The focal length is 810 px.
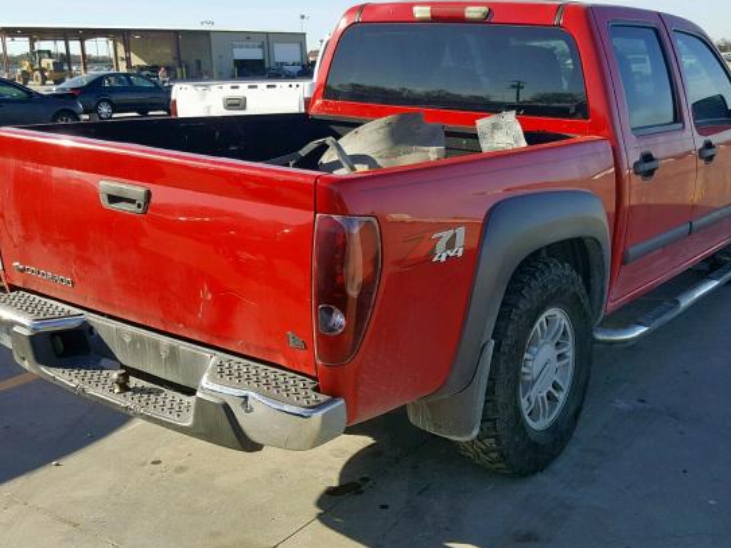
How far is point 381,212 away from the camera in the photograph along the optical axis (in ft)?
8.05

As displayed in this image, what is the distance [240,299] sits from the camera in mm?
2619

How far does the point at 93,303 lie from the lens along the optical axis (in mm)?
3129

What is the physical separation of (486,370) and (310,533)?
3.02 feet

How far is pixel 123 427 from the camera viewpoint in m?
4.04

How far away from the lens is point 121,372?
3026mm

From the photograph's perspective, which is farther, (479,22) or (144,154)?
(479,22)

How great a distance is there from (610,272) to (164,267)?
2.16 meters

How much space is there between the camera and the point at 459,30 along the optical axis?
425cm

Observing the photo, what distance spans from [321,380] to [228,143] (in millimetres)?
2338

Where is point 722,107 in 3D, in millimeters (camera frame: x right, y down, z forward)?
(2230, -1043, 4983)

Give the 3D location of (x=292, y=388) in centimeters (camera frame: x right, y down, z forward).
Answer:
(-23, 36, 254)

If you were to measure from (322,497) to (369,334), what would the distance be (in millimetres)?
1162

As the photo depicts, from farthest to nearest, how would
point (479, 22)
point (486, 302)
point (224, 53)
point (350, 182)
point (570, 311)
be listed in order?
point (224, 53)
point (479, 22)
point (570, 311)
point (486, 302)
point (350, 182)

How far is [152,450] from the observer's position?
3.80 m

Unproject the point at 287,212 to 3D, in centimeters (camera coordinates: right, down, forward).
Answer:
(-23, -19, 244)

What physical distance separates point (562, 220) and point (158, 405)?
1682 millimetres

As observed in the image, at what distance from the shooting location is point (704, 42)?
4937mm

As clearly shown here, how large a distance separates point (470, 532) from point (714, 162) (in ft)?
9.28

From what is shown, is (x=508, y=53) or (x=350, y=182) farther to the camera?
(x=508, y=53)

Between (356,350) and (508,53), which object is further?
(508,53)

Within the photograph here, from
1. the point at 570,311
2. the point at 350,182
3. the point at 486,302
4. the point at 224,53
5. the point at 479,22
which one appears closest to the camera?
the point at 350,182

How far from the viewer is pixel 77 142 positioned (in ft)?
9.73
